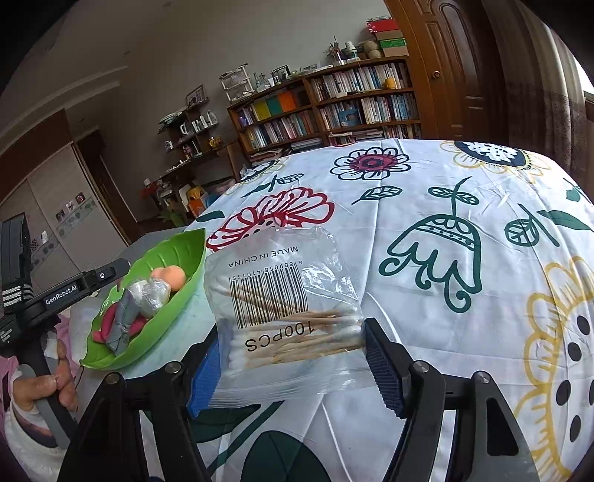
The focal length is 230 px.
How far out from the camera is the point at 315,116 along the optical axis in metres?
1.580

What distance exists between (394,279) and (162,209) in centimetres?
371.5

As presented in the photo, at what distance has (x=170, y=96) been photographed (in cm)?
192.4

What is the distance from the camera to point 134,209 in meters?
3.788

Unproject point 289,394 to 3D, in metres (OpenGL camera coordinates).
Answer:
(-0.005, -0.068, -0.103)

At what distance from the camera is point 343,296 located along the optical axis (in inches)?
4.60

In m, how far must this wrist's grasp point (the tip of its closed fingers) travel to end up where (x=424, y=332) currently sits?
0.089

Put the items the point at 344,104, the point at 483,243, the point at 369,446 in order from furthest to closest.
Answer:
the point at 344,104, the point at 483,243, the point at 369,446

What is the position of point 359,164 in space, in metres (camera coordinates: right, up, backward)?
(0.109, 0.178, -0.380)

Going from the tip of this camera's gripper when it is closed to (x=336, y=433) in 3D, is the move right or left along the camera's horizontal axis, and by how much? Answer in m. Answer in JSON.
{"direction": "right", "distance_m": 0.022}

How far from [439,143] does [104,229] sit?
354.7 centimetres

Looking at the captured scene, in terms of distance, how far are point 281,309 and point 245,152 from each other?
2.235m

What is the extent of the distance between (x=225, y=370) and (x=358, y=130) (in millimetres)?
1863

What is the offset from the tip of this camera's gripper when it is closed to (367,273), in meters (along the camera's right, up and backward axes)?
(0.059, 0.026, -0.068)

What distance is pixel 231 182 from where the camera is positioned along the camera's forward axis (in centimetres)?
230.1

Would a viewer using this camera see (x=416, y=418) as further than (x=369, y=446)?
No

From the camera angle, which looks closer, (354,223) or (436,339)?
(436,339)

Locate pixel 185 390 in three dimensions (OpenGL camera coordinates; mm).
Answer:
(-39, -44, -62)

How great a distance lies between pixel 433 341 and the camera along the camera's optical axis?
132 mm

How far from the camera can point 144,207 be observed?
11.685ft

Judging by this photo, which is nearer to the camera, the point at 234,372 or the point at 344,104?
the point at 234,372

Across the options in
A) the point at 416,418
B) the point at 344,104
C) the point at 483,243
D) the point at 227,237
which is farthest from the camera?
the point at 344,104

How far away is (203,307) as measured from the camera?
237 millimetres

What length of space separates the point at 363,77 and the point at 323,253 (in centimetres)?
181.1

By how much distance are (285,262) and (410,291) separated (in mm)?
111

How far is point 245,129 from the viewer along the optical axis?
1.885 meters

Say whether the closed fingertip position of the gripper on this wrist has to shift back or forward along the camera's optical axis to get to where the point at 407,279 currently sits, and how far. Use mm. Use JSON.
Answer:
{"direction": "forward", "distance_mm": 48}
